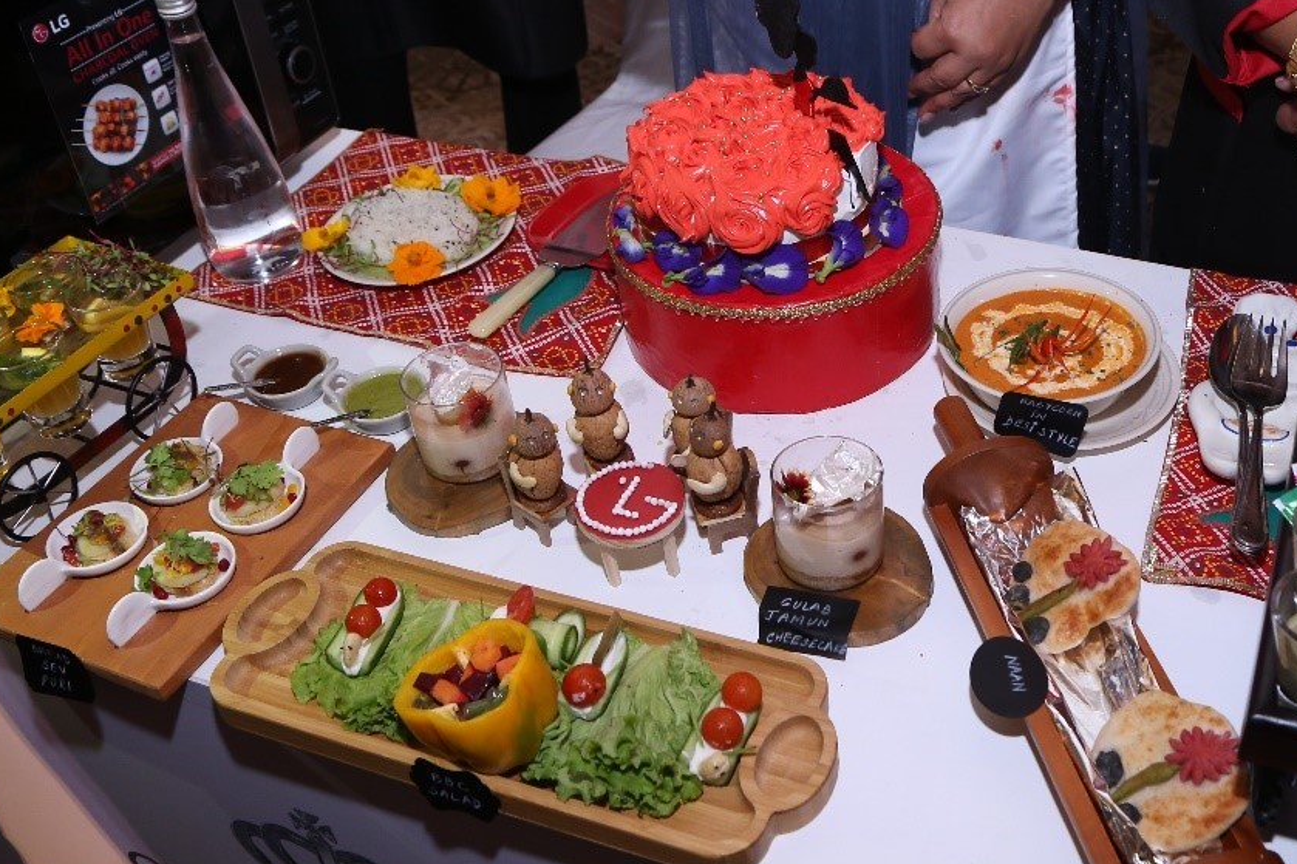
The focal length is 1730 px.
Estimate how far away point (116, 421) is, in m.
1.423
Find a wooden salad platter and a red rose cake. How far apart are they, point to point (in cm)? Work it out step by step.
Wooden salad platter: at (674, 838), depth ≈ 111.3 cm
Red rose cake: at (775, 244), depth ≈ 135.9 cm
Difference in the image plane ≈ 40.5 cm
Depth difference = 135.9 - 111.3 = 24.6 cm
Total distance = sqrt(difference in the image plane^2 + depth difference^2) = sqrt(40.5^2 + 24.6^2) = 47.4 cm
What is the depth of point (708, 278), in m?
1.360
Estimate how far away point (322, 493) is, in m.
1.362
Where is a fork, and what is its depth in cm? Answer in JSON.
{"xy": [1254, 402], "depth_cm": 127.7}
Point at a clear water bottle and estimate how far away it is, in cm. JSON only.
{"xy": [228, 155], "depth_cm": 161.4}
